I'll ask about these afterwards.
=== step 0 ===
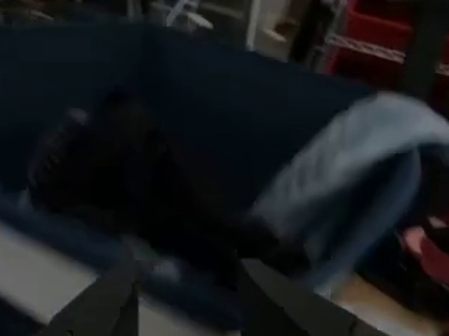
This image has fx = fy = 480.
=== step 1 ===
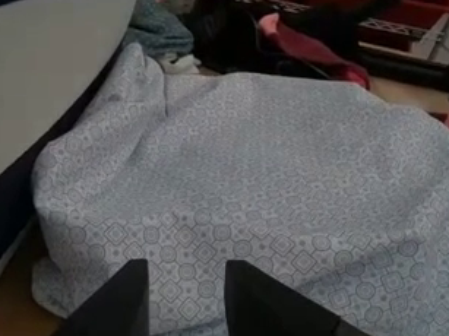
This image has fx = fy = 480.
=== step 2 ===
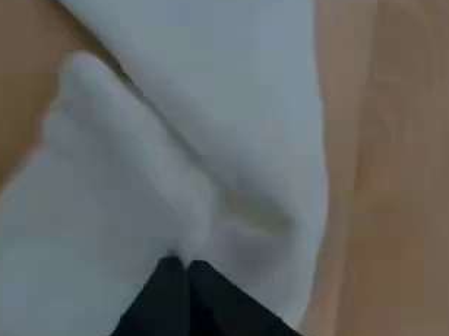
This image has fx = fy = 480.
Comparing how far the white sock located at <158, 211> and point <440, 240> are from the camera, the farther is point <440, 240>.
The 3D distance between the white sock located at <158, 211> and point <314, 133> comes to 4.9 cm.
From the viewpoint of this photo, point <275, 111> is 13.3 cm away.
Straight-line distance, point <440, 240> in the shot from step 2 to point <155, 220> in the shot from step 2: 8.9 cm.
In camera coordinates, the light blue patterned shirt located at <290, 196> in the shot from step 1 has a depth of 23.4 cm.
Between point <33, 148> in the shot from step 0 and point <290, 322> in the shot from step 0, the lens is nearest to point <290, 322> in the shot from step 0.
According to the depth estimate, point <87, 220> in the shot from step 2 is 12.3 cm from the camera.
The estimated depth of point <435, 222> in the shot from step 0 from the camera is 79.8 cm.
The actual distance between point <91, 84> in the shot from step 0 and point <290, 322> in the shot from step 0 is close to 41.4 cm.
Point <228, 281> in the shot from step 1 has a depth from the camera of 10.2 cm.
